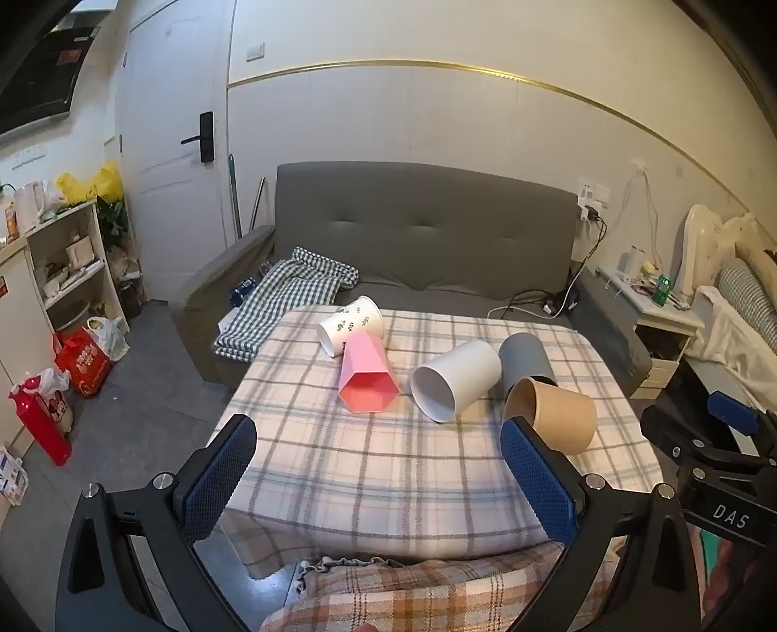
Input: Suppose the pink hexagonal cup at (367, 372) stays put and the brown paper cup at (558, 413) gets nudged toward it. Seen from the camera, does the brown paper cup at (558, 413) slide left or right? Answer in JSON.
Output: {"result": "left"}
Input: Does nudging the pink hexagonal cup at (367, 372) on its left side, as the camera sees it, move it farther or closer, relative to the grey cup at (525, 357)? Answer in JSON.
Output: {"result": "closer"}
